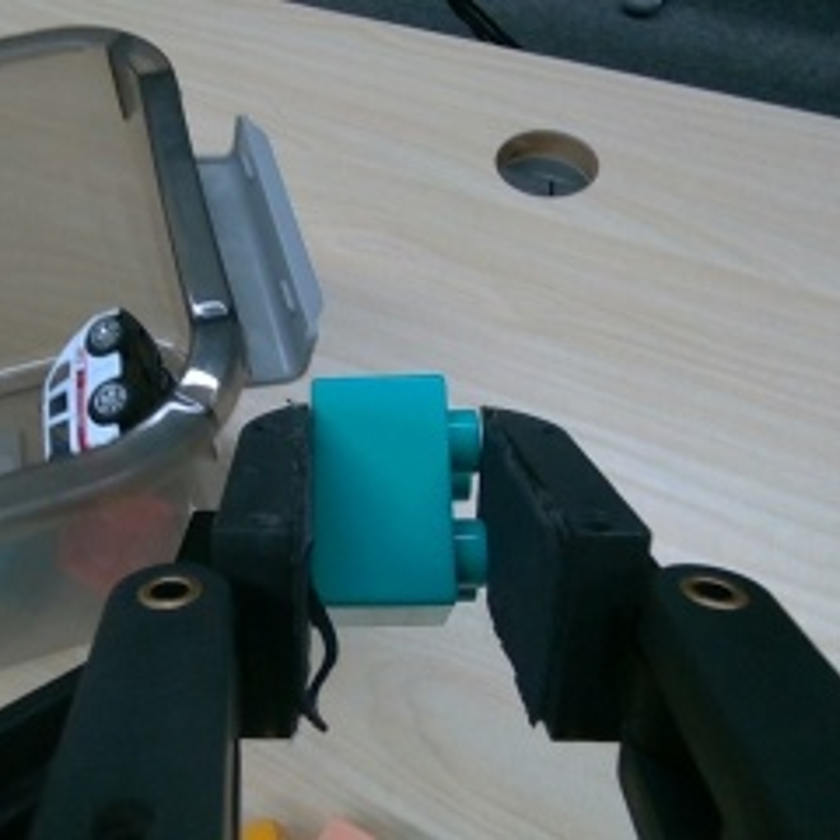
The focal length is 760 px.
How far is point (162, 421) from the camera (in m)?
0.153
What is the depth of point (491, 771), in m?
0.233
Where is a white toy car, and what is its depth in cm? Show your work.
Location: (106, 386)
Endpoints: (46, 441), (148, 339)
Size in pixels = sqrt((148 - 46)^2 + (441 - 339)^2) = 144 px
Physical size ≈ 5.2 cm
Distance from the camera = focal length * physical size / size in pixels = 760 * 5.2 / 144 = 27.4 cm
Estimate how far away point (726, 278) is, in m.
0.329
